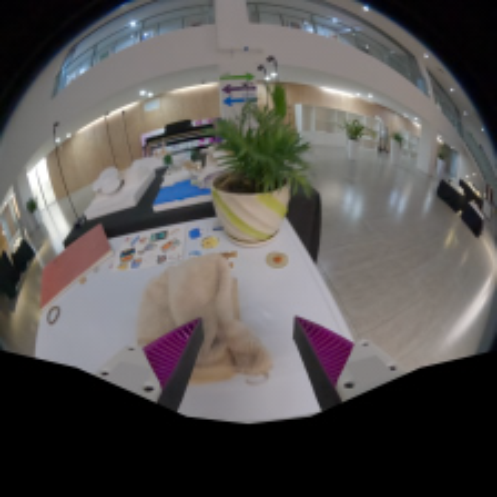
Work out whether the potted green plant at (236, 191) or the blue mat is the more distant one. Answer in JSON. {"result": "blue mat"}
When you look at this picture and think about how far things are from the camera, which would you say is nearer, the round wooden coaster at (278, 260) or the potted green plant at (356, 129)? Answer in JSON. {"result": "round wooden coaster"}
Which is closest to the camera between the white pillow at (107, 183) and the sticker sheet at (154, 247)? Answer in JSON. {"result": "sticker sheet"}
